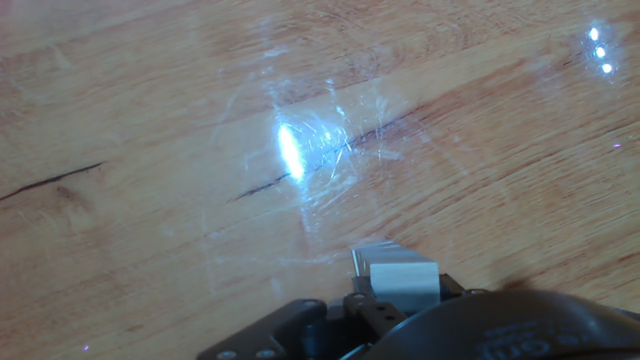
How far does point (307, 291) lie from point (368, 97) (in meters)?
0.16

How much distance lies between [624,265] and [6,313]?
47.0 centimetres

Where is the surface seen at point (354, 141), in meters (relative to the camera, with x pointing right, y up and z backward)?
(0.022, 0.032, -0.352)

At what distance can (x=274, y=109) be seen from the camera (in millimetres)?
354

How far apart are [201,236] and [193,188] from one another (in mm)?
37

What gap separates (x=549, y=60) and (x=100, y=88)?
352 millimetres

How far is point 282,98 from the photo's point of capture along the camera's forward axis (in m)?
0.35

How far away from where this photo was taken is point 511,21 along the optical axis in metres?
0.36

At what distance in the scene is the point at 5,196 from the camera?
1.146 feet

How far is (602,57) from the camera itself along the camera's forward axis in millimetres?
355

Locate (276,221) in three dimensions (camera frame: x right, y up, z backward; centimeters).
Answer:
(-3.8, -3.0, -34.7)

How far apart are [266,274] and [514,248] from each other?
0.19m

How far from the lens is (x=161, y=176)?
1.149 ft

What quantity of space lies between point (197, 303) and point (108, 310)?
0.220ft

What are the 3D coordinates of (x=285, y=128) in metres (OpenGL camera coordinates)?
(-0.032, 0.042, -0.353)

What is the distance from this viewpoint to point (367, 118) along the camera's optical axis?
1.159 feet

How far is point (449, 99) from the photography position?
0.35 meters

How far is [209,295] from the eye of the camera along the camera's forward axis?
34.3 cm
